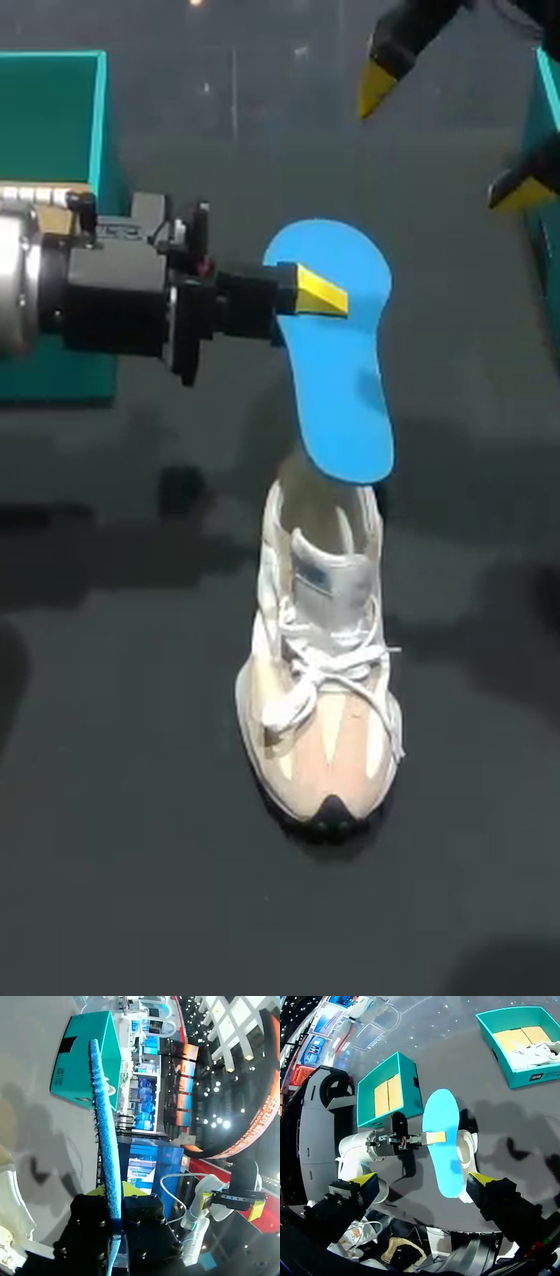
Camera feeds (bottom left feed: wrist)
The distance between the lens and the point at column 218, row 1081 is 525.6 cm.
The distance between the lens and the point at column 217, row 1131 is 539.1 cm.
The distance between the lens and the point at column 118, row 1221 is 6.2 cm.
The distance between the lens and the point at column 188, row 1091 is 673.8 cm.
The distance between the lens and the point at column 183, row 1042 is 605.2 cm.
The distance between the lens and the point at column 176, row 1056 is 633.5 cm.
